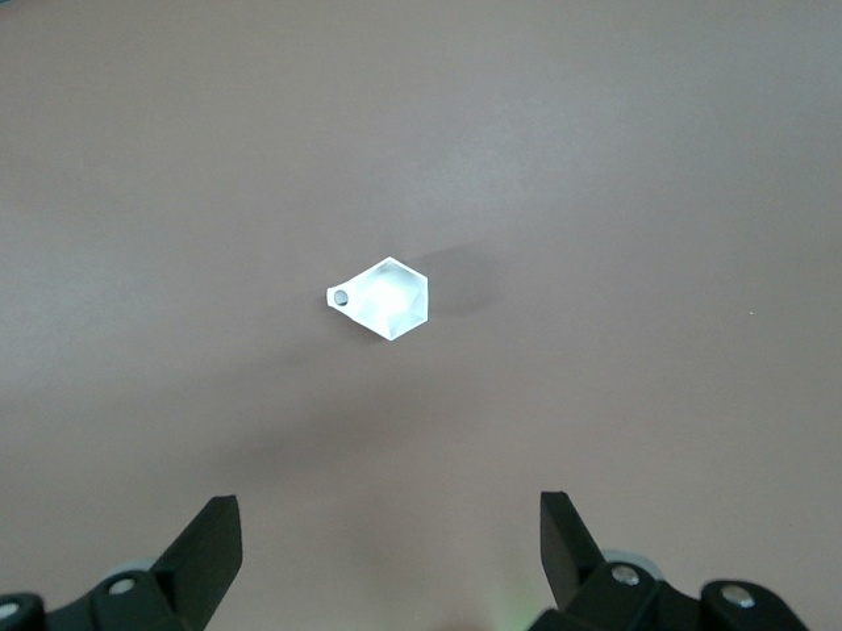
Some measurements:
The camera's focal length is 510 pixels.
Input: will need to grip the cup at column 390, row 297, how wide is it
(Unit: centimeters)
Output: 10.0
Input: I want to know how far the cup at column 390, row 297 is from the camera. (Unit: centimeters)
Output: 61.5
